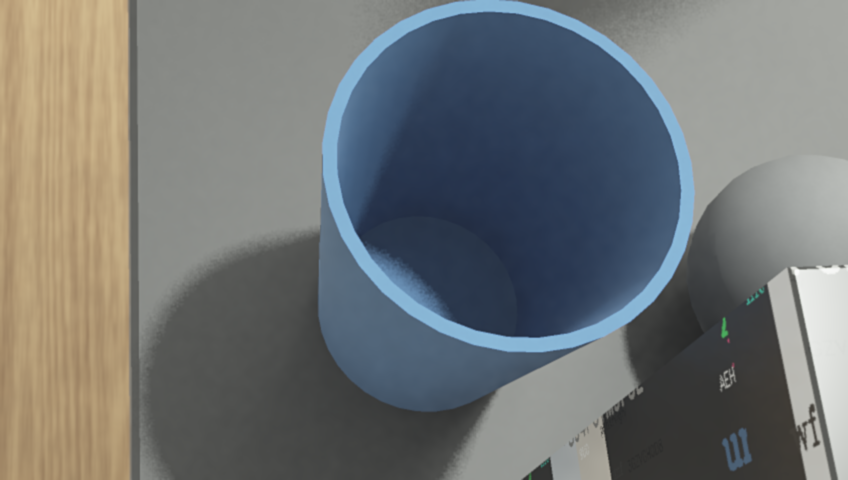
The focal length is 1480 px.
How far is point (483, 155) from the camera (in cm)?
37.9
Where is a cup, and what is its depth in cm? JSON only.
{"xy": [492, 201], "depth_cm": 39.4}
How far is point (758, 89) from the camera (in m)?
0.450
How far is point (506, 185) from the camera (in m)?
0.386
